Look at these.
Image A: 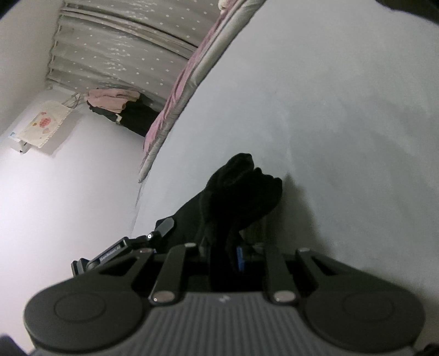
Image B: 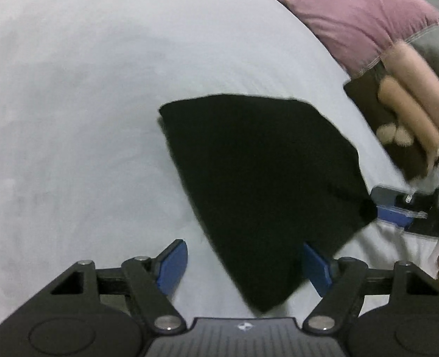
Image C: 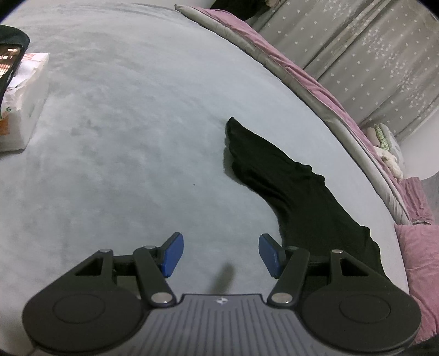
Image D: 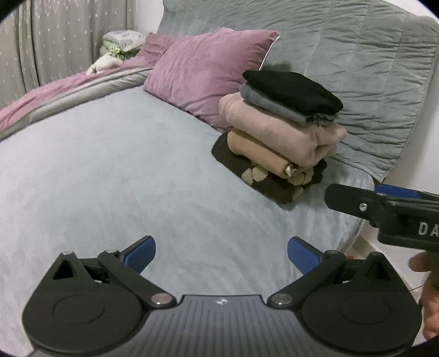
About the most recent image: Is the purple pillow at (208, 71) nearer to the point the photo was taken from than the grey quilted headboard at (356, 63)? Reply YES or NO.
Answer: NO.
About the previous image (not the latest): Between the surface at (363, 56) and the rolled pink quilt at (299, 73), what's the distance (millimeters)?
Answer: 1575 mm.
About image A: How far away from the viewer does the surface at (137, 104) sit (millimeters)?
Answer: 2447 mm.
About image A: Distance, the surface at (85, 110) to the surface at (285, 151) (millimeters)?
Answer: 3203 mm.
